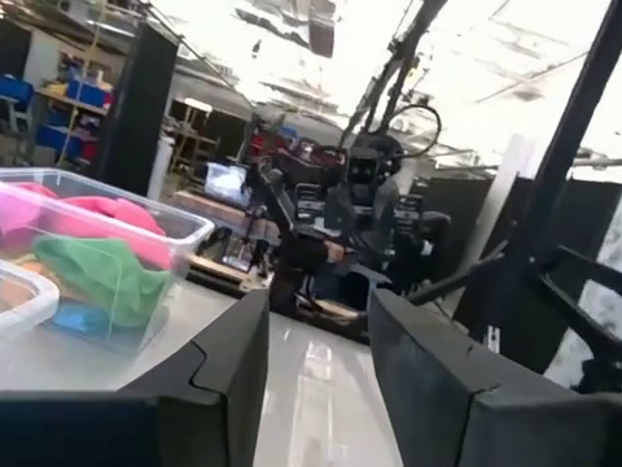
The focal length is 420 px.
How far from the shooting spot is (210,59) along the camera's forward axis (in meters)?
4.82

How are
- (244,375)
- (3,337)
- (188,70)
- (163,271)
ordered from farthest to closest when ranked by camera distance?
(188,70), (163,271), (3,337), (244,375)

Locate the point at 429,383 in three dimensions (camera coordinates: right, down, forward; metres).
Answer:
(0.020, 0.026, 0.074)

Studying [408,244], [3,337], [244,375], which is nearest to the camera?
[244,375]

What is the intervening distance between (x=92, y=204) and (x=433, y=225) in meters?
1.78

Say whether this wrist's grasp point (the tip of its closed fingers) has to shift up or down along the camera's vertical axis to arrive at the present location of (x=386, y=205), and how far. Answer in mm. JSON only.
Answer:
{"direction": "up", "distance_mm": 59}

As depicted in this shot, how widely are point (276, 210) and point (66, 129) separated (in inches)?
177.64

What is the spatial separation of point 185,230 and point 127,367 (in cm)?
18.0

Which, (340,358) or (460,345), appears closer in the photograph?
(460,345)

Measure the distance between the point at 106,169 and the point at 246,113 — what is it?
205.5cm

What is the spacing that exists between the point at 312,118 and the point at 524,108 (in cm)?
229.5

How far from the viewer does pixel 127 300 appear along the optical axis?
45.5 centimetres

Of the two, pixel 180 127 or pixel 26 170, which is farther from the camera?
pixel 180 127

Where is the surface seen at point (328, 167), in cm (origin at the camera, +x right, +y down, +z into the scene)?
(2.8, -11.1, 71.8)

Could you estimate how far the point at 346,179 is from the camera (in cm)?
62.1

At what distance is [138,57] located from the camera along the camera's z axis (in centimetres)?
321.2

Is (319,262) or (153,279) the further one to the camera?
(319,262)

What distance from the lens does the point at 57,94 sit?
14.221 ft

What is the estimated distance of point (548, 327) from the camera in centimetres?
280.1

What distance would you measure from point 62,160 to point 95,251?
480.7 cm

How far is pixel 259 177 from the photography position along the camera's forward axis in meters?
0.91

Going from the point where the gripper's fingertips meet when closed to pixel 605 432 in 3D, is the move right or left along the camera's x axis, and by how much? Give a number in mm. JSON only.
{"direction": "right", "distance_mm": 24}

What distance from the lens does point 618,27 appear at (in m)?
0.68

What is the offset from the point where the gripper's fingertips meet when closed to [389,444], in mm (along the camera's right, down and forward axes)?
(88, 227, 384)

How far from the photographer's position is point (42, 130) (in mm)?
4399

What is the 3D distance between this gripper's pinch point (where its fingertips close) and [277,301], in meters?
0.69

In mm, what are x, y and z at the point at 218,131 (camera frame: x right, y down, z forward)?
(-1108, -1210, 4950)
